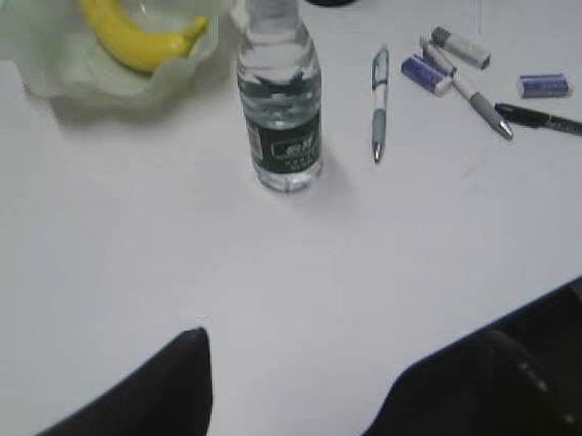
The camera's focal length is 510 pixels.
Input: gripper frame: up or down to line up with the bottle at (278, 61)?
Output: Up
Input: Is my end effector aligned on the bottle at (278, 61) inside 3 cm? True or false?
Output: False
